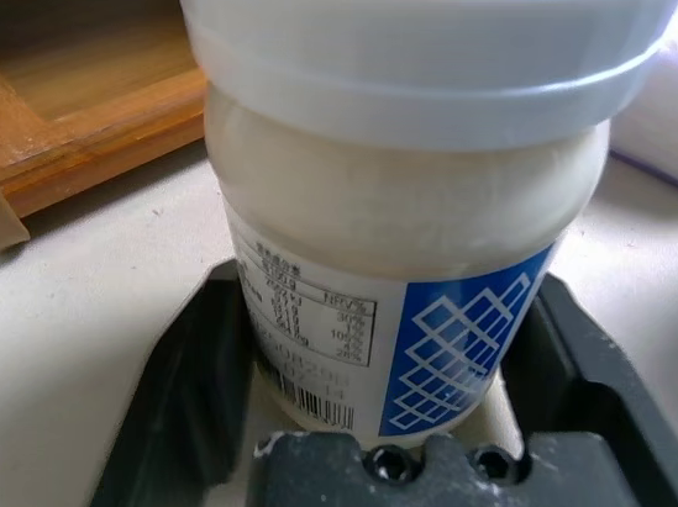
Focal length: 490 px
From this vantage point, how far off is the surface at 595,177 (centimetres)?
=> 6.5 cm
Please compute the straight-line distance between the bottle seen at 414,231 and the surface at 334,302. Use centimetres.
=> 1.6 cm
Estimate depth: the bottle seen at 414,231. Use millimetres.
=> 57 mm
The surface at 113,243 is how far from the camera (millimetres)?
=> 141 mm
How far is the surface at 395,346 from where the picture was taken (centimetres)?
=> 7.0 cm
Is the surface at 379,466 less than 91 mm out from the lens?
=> yep
